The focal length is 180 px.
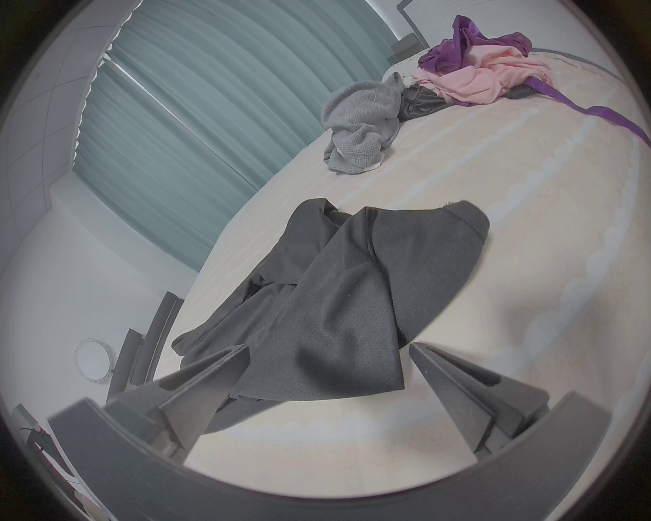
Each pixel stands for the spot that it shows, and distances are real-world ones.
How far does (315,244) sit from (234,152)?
158.7cm

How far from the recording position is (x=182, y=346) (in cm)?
29.8

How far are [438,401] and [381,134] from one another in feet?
1.094

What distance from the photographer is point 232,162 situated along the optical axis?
128.1 centimetres

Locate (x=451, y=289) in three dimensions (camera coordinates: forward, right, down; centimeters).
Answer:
(8.7, 7.3, 1.7)

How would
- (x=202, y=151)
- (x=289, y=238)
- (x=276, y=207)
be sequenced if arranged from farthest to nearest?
(x=202, y=151), (x=276, y=207), (x=289, y=238)

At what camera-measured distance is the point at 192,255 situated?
1997 millimetres

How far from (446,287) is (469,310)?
19 mm

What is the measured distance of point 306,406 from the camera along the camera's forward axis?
102 mm

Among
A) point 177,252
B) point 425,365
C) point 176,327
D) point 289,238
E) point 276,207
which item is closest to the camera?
point 425,365

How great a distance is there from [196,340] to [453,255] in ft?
1.358

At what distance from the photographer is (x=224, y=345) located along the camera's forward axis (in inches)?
8.62

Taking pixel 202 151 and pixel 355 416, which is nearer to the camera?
pixel 355 416

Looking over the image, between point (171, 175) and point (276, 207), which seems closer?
point (276, 207)

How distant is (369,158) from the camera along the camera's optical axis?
223mm

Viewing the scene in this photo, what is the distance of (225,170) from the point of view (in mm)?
1317

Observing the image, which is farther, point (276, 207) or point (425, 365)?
point (276, 207)

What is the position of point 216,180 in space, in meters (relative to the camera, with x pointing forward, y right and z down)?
(1.374, -0.995, -0.736)

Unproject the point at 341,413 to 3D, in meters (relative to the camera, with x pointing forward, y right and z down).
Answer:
(0.086, 0.010, 0.093)

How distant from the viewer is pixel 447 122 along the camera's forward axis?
185 mm

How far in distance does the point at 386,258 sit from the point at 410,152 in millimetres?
187

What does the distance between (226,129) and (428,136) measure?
1.548 m

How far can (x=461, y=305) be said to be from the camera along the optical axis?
0.264 feet
